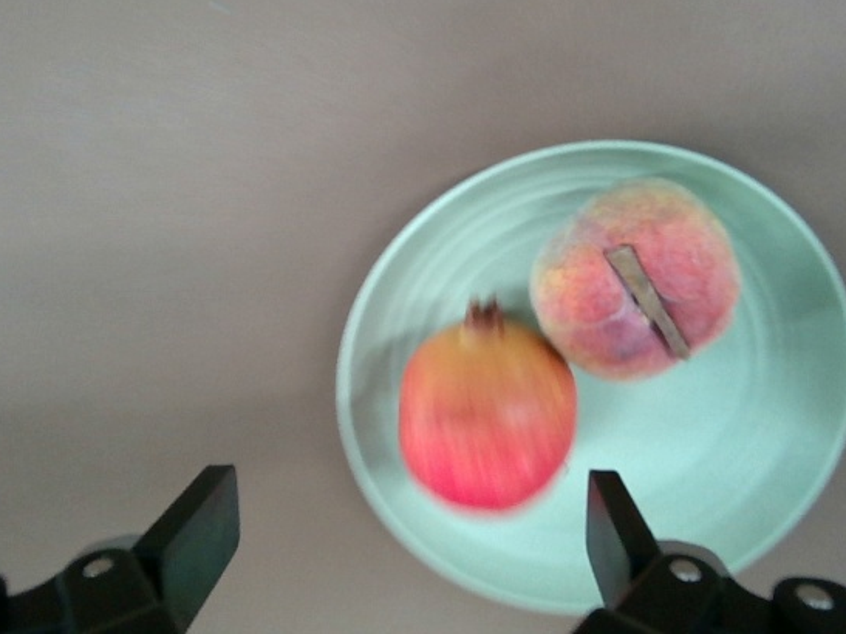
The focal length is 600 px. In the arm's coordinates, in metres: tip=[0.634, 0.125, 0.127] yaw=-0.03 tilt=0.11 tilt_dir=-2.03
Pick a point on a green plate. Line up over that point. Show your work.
Green plate: at (794, 402)
Spot straight below the gripper: (432, 397)
Error right in the image: about 0.161 m
Error up in the image: about -0.028 m
Image right, in the arm's axes = (cos(yaw), sin(yaw)) = (cos(-0.03), sin(-0.03)) = (1.000, -0.030)
Image up, in the arm's axes = (-sin(yaw), cos(yaw)) = (0.030, 1.000)
Move = error right * image right + error up * image up = 0.161 * (1.000, -0.030) + (-0.028) * (0.030, 1.000) = (0.160, -0.033) m
New position = tip + move = (0.634, 0.125) + (0.160, -0.033) = (0.794, 0.092) m
Length of the move = sqrt(0.160^2 + (-0.033)^2) = 0.163 m
Already lined up (within 0.02 m)? 0.163 >= 0.02, so no
